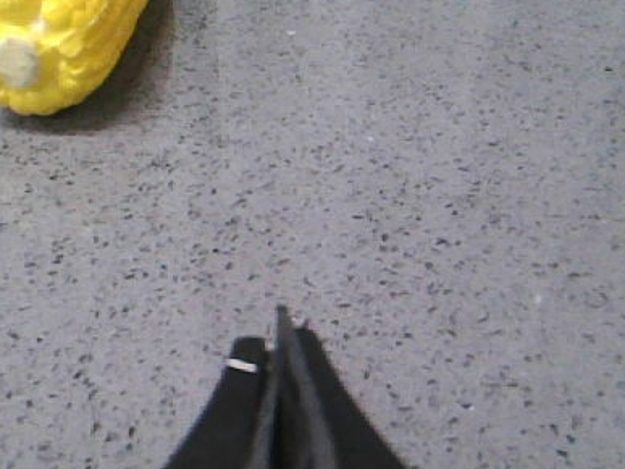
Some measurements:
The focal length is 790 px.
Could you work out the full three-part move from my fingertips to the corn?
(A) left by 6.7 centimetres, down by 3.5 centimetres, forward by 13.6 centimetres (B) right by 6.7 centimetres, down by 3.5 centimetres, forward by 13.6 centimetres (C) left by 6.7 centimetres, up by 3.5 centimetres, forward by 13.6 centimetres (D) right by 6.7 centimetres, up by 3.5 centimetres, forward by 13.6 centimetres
(C) left by 6.7 centimetres, up by 3.5 centimetres, forward by 13.6 centimetres

